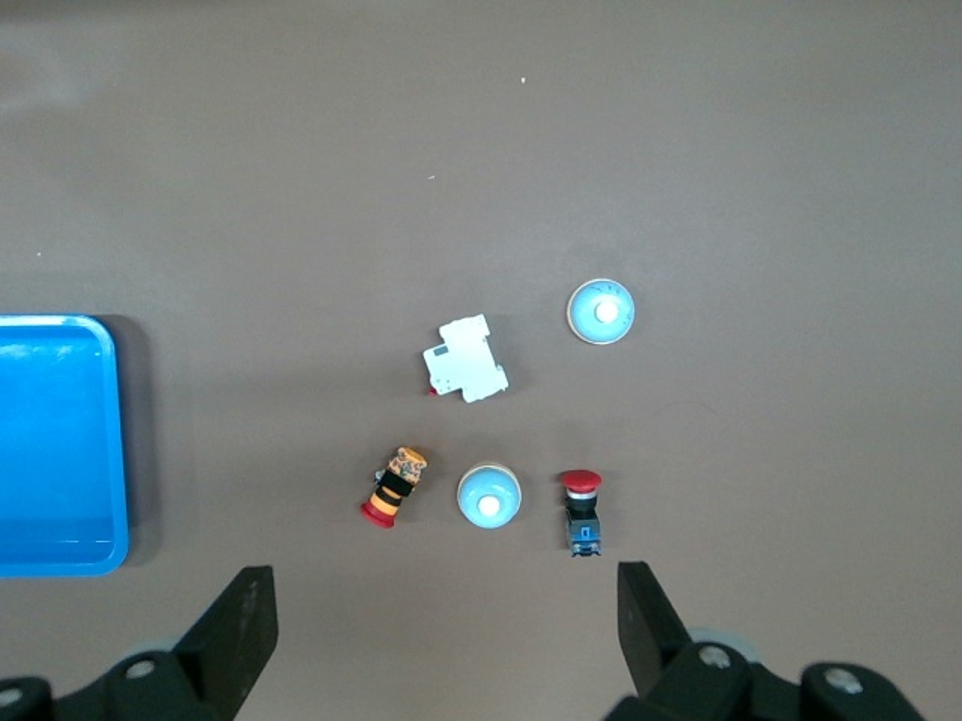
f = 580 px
What is the projected distance from the fingertips to the white plastic circuit breaker along the approach direction (cm)? Digits only.
39.0

